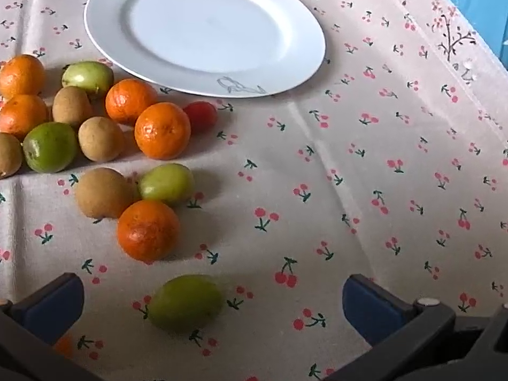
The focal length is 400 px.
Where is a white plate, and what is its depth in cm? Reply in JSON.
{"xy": [186, 25], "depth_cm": 31.9}
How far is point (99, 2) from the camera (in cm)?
30.5
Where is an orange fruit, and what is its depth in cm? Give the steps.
Position in the image: (163, 127)
Opposite edges: (135, 130), (190, 130)
Size in pixels = 190 - 135 = 55 px
Actual size ≈ 3.3 cm
Distance from the camera = focal length × actual size / size in pixels = 400 × 3.3 / 55 = 24.0 cm
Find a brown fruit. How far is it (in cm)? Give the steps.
Position in the image: (104, 192)
Opposite edges: (83, 213), (121, 174)
Size in pixels = √((121 - 83)² + (213 - 174)²) = 54 px
Actual size ≈ 2.9 cm
Distance from the camera = focal length × actual size / size in pixels = 400 × 2.9 / 54 = 21.5 cm
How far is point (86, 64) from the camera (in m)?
0.248
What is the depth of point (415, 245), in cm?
23.6
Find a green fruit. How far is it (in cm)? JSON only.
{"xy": [50, 146], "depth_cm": 21.0}
